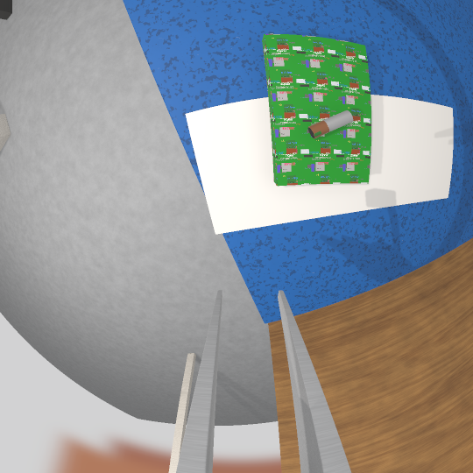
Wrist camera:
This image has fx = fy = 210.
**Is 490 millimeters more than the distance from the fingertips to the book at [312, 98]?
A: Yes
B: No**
A: Yes

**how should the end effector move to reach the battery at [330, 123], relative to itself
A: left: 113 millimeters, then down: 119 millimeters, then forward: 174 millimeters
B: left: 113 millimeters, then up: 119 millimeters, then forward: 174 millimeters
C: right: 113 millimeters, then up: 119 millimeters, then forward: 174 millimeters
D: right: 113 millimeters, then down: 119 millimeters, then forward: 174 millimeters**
C: right: 113 millimeters, then up: 119 millimeters, then forward: 174 millimeters

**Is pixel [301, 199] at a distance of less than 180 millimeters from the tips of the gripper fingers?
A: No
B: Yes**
A: No

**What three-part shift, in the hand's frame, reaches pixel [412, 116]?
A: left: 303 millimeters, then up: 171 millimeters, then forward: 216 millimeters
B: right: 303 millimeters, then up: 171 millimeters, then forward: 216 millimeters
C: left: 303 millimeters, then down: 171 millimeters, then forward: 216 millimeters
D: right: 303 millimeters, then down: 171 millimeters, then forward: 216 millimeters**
B: right: 303 millimeters, then up: 171 millimeters, then forward: 216 millimeters

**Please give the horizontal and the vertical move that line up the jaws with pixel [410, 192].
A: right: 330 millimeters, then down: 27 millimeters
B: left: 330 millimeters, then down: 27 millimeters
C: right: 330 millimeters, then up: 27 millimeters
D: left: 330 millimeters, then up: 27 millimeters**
C: right: 330 millimeters, then up: 27 millimeters

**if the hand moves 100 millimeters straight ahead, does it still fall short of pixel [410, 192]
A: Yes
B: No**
A: Yes

